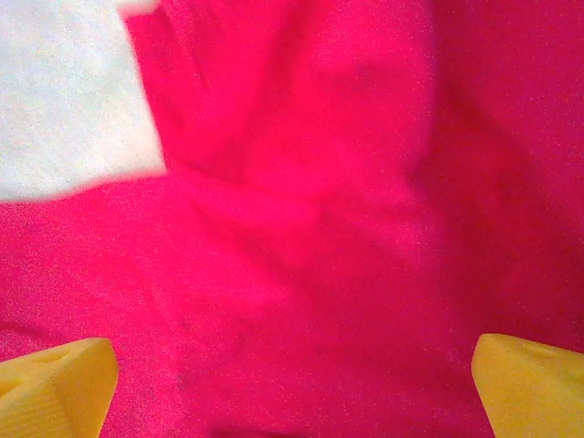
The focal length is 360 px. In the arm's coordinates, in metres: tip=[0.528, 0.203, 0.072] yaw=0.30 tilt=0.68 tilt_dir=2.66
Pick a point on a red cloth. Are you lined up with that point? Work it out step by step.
Red cloth: pixel (366, 207)
Spot straight below the gripper: (356, 312)
Error right in the picture ~ 0.005 m
Error up in the picture ~ 0.039 m
Picture right, in the arm's axes = (cos(yaw), sin(yaw)) = (cos(0.30), sin(0.30)) = (0.955, 0.296)
Picture up, in the arm's axes = (-sin(yaw), cos(yaw)) = (-0.296, 0.955)
Move = error right * picture right + error up * picture up = 0.005 * (0.955, 0.296) + 0.039 * (-0.296, 0.955) = (-0.007, 0.039) m
New position = tip + move = (0.528, 0.203) + (-0.007, 0.039) = (0.521, 0.242) m
Length of the move = sqrt((-0.007)**2 + 0.039**2) = 0.040 m
Lined up (within 0.02 m)? 0.040 >= 0.02, so no
